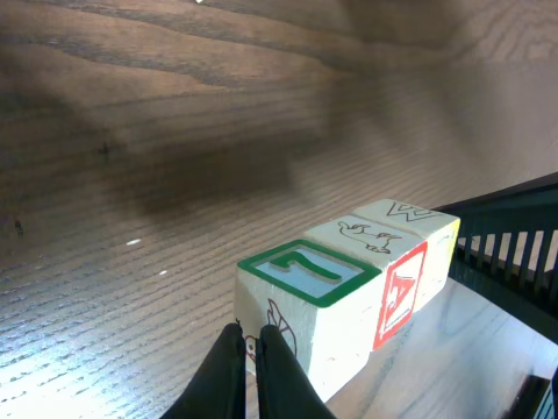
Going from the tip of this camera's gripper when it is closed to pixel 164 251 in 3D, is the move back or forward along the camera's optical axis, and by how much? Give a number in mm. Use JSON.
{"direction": "forward", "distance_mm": 56}

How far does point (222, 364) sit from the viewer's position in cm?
7.0

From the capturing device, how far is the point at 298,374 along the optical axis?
0.068 meters

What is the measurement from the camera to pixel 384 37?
0.867 ft

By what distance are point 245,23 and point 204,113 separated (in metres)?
0.052

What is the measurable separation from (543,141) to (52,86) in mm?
620

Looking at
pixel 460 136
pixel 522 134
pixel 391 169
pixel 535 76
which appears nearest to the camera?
pixel 391 169

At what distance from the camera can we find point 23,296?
0.380 feet

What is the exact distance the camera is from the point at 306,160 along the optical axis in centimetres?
20.9

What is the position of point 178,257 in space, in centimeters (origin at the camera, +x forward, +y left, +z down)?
(15.5, 4.2, 2.0)

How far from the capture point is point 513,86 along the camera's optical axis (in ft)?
1.499

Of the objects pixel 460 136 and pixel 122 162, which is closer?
pixel 122 162

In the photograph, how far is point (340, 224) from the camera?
12.6 centimetres

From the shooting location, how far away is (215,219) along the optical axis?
168 millimetres

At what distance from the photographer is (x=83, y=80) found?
5.05 inches

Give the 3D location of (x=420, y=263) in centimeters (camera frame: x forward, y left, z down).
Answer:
(12.2, -4.4, 1.7)

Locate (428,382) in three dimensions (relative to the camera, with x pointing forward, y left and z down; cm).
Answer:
(31.3, -12.0, 14.0)

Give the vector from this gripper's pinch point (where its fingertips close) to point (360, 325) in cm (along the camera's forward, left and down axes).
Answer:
(0.6, -2.9, -0.3)

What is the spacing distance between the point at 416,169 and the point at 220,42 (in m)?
0.188

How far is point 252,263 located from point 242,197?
8.1cm

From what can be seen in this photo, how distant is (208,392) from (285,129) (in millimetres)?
156

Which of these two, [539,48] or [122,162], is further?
[539,48]

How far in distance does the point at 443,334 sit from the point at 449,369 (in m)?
0.036

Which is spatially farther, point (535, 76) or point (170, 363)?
point (535, 76)

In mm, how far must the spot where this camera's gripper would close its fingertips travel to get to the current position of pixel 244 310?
10

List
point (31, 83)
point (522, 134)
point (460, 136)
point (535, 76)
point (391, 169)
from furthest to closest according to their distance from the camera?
point (535, 76) > point (522, 134) > point (460, 136) > point (391, 169) > point (31, 83)

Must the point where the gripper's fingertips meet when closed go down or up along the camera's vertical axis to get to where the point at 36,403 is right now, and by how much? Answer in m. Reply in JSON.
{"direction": "down", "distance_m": 0.031}
